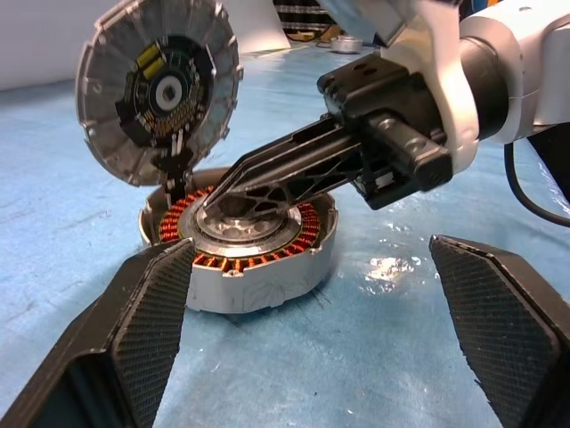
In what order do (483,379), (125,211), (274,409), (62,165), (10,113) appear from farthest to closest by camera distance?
(10,113)
(62,165)
(125,211)
(274,409)
(483,379)

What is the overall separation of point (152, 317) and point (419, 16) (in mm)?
123

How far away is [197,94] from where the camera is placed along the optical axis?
0.160 metres

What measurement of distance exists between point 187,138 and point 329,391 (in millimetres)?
128

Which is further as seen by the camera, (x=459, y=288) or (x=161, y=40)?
(x=161, y=40)

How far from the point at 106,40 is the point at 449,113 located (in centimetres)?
12.2

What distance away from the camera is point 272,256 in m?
0.142

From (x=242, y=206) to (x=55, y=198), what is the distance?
0.162 meters

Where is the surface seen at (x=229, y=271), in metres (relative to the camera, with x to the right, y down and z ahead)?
(-0.022, 0.020, 0.135)

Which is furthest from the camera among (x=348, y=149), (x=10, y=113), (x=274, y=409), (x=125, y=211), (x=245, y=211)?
(x=10, y=113)

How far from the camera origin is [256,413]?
0.366 feet

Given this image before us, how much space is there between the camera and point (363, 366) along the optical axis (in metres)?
0.129

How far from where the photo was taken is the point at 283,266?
138 millimetres

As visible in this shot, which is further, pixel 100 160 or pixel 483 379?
pixel 100 160

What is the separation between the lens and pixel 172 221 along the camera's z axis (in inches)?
6.33

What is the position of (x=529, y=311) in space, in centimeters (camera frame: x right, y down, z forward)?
(4.5, 1.7, 6.4)

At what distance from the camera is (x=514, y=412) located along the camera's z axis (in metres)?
0.068

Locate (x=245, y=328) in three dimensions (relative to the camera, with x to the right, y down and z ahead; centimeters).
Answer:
(-1.7, 4.5, 14.4)

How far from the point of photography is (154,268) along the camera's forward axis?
7.6 cm

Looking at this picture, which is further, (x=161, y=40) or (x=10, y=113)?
(x=10, y=113)

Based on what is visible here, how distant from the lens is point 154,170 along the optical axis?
0.164 metres

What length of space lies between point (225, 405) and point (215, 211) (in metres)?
0.079
